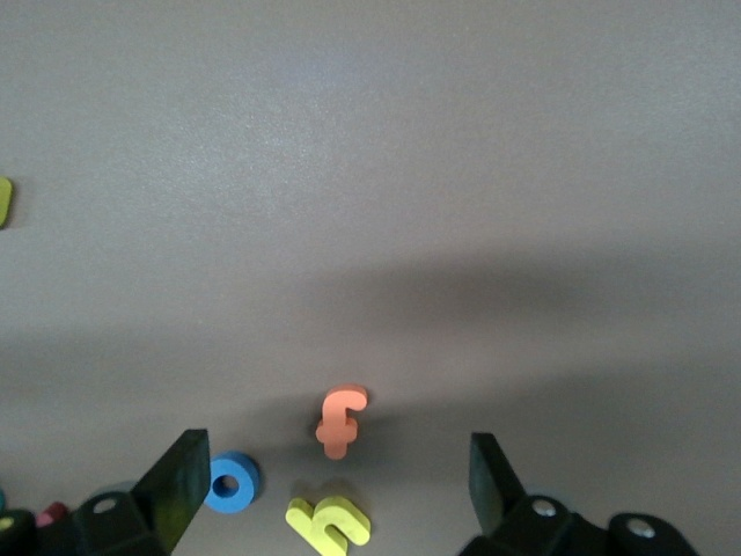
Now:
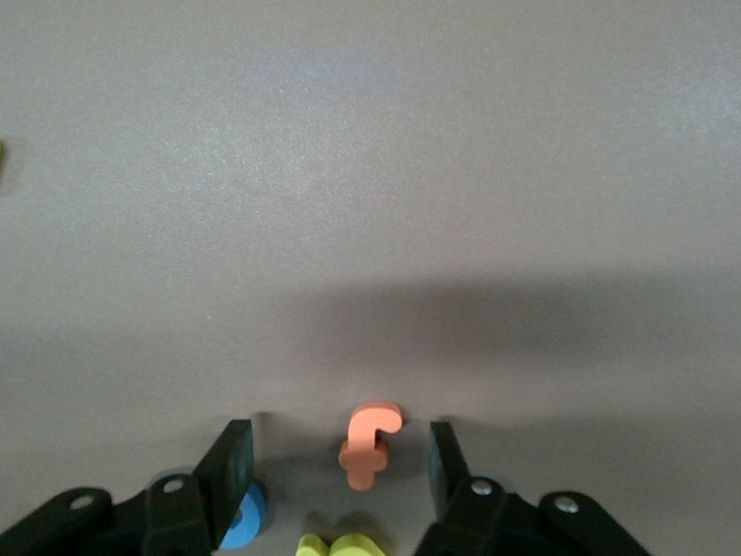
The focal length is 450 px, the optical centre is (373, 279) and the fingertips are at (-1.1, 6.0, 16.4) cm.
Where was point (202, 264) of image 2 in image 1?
[192, 276]
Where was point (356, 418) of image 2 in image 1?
[328, 400]
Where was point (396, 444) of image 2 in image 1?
[364, 419]
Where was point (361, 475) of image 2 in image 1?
[336, 447]
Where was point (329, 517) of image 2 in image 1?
[312, 482]
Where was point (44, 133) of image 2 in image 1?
[49, 171]
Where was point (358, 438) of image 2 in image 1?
[331, 416]
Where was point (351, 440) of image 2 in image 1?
[325, 418]
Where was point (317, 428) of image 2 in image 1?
[298, 407]
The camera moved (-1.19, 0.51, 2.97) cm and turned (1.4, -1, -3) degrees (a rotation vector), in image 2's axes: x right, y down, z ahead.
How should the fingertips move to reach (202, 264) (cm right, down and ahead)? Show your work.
Same point in image 1: (192, 276)
Lens distortion: small
Corrected for the turn = (192, 276) rotated by (-1.4, 1, 3) degrees = (201, 278)
Shift in y = 278 - 264 = 14 px
Pixels from centre = 278 - 279 = -1 px
Depth = (focal length · move down - pixels from centre · move ahead) / shift = (450 · 0.51 - (-1) · 2.97) / 14 = (229.5 - (-2.97)) / 14 = 232.47 / 14 = 16.6 cm
Right of the camera = (x - centre x) · depth / focal length = (202 - 373) · 16.6 / 450 = -6.3 cm
Down from the camera = (y - centre y) · depth / focal length = (264 - 279) · 16.6 / 450 = -0.6 cm
Offset = (right, down, depth) - fingertips = (-6.3, -0.6, 16.6) - (-1.1, 6.0, 16.4) = (-5.2, -6.6, 0.2) cm
Between the fingers? no
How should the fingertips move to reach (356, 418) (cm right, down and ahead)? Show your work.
Same point in image 1: (328, 400)
Lens distortion: small
Corrected for the turn = (328, 400) rotated by (-1.4, 1, 3) degrees = (329, 409)
Shift in x = 329 - 356 = -27 px
Pixels from centre = 329 - 373 = -44 px
Depth = (focal length · move right - pixels from centre · move ahead) / shift = (450 · (-1.19) - (-44) · 2.97) / (-27) = (-535.5 - (-130.68)) / (-27) = -404.82 / (-27) = 15.0 cm
Right of the camera = (x - centre x) · depth / focal length = (356 - 373) · 15.0 / 450 = -0.6 cm
Down from the camera = (y - centre y) · depth / focal length = (418 - 279) · 15.0 / 450 = 4.6 cm
Offset = (right, down, depth) - fingertips = (-0.6, 4.6, 15.0) - (-1.1, 6.0, 16.4) = (0.5, -1.4, -1.4) cm
Between the fingers? maybe
